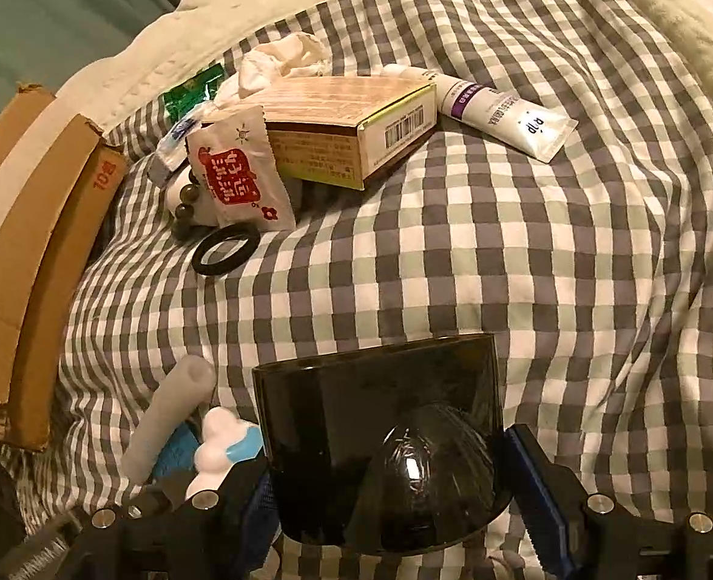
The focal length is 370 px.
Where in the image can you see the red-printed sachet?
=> column 241, row 178
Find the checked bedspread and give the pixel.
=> column 526, row 263
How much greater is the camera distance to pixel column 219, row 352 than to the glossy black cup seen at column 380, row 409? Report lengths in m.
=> ~0.083 m
